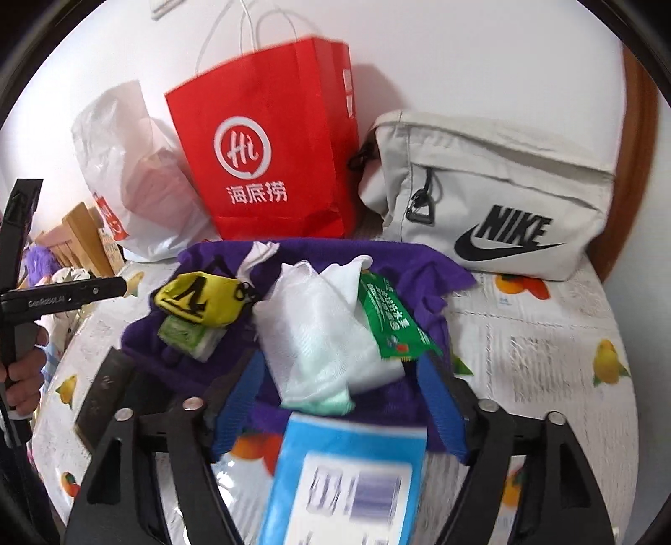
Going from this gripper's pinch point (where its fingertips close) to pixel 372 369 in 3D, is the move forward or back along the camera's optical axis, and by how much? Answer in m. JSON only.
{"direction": "forward", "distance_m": 0.059}

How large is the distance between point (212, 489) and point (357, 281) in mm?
193

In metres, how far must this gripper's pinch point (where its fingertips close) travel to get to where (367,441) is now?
0.058

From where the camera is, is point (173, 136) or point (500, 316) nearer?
point (500, 316)

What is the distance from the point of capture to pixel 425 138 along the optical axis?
22.7 cm

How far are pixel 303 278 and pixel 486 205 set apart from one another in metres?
0.199

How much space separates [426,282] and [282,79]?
0.847 ft

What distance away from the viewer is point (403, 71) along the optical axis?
0.257 meters

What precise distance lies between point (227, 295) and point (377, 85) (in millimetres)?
338

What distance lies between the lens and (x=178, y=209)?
34.5 cm

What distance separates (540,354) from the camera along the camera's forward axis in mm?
205

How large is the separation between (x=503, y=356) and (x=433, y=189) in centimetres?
18.8

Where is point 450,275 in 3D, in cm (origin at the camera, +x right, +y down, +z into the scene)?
(11.9, -1.0, 26.4)

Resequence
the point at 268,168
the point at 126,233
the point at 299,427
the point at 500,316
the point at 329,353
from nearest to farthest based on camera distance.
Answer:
the point at 299,427 < the point at 329,353 < the point at 500,316 < the point at 268,168 < the point at 126,233

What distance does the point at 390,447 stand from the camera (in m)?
0.128

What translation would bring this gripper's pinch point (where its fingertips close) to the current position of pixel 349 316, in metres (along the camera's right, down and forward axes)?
(0.006, -0.012, 0.076)

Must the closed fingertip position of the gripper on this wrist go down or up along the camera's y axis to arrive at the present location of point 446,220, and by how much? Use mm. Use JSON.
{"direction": "up", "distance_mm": 106}

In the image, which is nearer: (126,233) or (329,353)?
(329,353)

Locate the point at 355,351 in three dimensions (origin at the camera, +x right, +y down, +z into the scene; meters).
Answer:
(0.011, 0.052, 0.198)

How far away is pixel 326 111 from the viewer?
0.223 meters

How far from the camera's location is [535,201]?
8.30 inches

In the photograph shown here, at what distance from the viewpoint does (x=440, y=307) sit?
0.722 ft

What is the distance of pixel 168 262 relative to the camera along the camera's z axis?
391 mm

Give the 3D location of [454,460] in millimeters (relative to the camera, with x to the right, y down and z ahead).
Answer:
(91, 141, 158)

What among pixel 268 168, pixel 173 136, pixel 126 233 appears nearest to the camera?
pixel 268 168

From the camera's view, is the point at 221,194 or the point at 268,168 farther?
the point at 221,194

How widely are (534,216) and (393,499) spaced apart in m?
0.289
